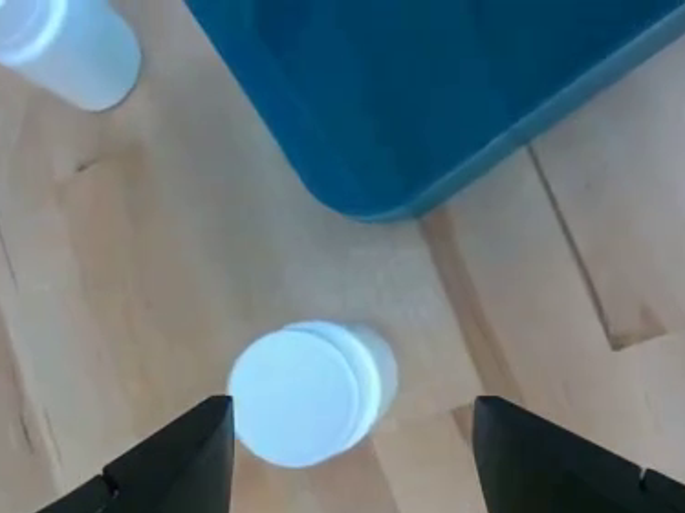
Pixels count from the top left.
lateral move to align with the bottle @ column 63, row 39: left by 9.4 cm
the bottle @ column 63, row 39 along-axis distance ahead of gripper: 12.6 cm
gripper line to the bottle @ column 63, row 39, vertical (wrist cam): up by 7.6 cm
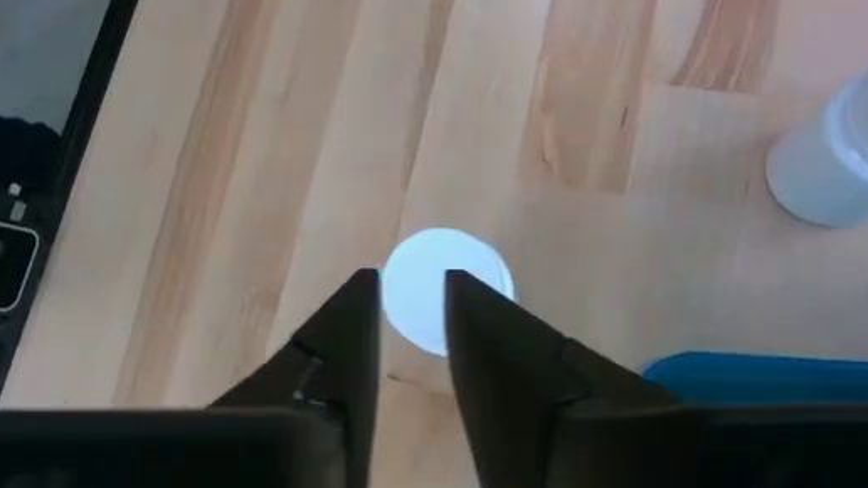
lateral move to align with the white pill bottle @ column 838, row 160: right by 12.6 cm
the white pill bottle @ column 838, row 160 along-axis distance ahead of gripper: 5.7 cm
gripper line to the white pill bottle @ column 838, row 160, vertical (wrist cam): up by 1.2 cm
